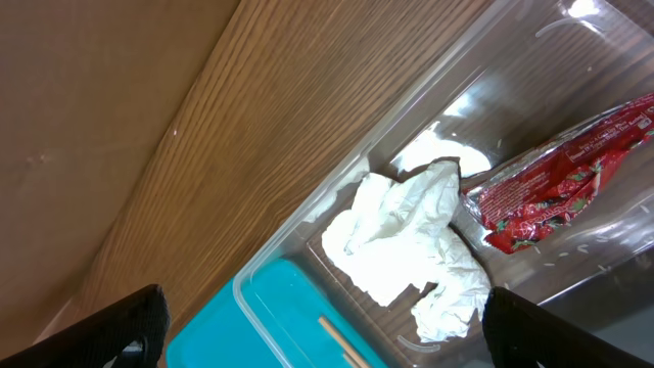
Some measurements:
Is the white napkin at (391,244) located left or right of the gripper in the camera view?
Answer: right
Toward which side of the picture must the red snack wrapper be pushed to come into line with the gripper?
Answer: left
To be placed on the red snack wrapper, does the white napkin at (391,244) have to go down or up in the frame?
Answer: up
